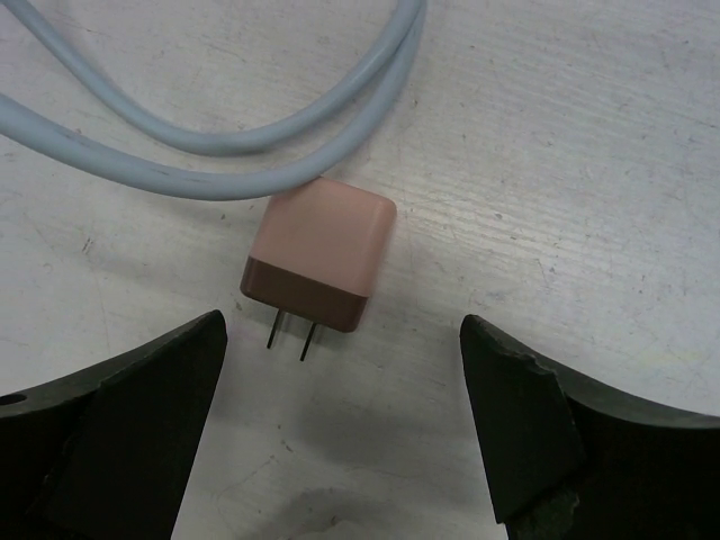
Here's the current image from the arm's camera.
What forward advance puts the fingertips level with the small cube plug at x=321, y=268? 0.4in
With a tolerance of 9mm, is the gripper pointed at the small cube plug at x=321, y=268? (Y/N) N
